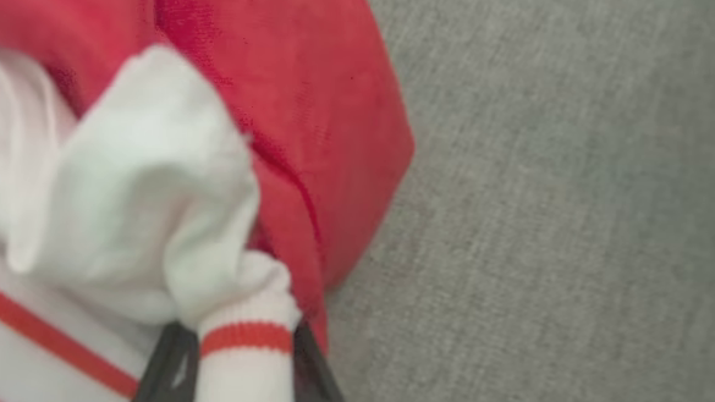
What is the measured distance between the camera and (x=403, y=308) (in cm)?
11.0

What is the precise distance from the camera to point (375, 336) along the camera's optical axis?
0.11 meters

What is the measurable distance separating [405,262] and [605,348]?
3.9cm

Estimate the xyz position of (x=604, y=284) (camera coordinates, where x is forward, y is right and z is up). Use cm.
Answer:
(12.4, 4.5, -1.6)

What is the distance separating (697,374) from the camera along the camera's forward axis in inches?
4.79

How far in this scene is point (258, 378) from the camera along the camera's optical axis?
0.07 m

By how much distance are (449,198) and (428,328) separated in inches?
1.07

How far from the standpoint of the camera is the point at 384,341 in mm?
106

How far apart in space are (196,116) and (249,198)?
1.3 cm

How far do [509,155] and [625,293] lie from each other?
34 millimetres

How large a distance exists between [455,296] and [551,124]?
0.152 feet

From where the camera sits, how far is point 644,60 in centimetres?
15.4

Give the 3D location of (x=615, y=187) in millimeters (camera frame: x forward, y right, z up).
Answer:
(135, 50, 2)

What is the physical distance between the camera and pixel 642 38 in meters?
0.16

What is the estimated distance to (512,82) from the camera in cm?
14.1

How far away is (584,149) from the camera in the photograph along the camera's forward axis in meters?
0.14

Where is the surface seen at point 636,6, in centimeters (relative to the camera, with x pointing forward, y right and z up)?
(16.2, 6.3, 4.4)
